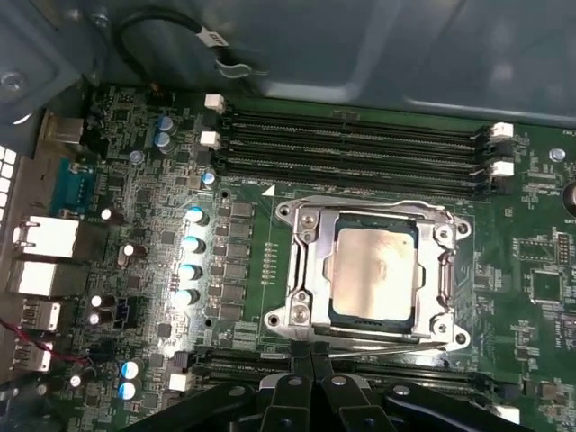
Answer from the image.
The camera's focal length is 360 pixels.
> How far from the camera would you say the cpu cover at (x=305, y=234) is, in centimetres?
about 18.2 cm
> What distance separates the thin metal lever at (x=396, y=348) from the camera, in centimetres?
about 17.5 cm
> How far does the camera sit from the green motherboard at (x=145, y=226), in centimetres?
about 18.5 cm
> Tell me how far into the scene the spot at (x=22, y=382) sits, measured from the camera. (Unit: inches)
about 6.3 in
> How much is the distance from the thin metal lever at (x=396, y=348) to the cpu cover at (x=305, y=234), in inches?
about 2.8 in
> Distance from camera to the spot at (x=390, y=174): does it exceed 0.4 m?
no
